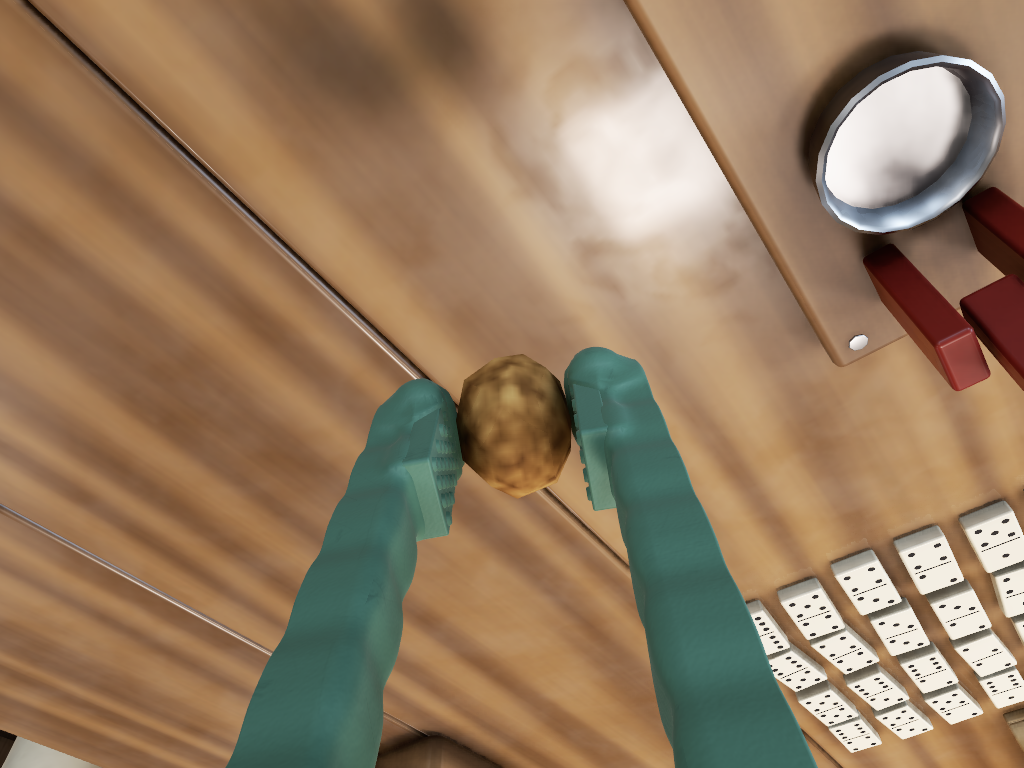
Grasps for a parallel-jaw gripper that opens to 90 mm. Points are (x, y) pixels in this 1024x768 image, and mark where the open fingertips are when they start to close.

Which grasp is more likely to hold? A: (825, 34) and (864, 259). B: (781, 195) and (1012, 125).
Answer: B

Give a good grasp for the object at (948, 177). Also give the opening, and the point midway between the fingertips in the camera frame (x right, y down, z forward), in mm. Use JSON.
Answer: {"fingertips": [[775, 189], [1022, 89]], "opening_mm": 78, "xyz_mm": [126, -80, 234]}

